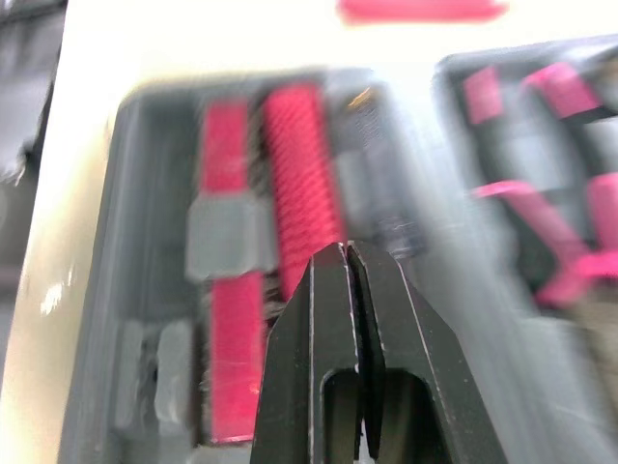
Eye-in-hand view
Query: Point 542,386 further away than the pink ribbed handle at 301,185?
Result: no
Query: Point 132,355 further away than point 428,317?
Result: yes
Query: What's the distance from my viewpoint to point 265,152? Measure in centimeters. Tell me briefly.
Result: In this image, the depth of point 265,152 is roughly 13.7cm.
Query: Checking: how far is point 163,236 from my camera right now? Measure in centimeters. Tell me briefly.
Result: The range from the camera to point 163,236 is 12.6cm.
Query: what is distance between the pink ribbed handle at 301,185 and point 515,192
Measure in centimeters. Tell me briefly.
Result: The actual distance between the pink ribbed handle at 301,185 and point 515,192 is close to 7.0cm.
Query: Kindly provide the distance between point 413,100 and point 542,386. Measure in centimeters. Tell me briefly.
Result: Point 542,386 lies at a distance from point 413,100 of about 10.2cm.
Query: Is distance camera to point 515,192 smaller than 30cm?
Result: yes
